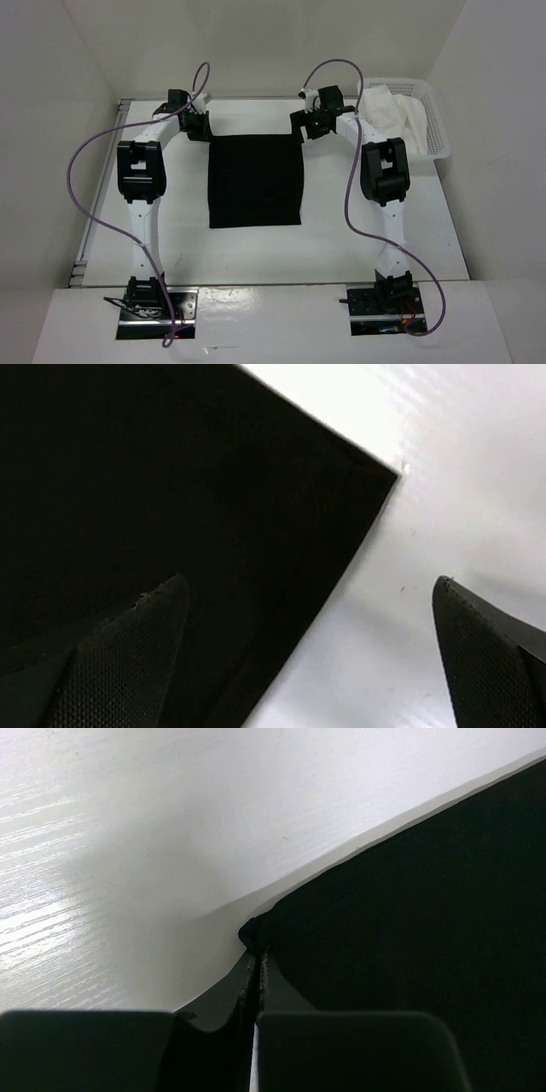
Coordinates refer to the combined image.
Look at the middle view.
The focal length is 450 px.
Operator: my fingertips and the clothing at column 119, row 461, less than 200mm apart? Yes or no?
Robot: yes
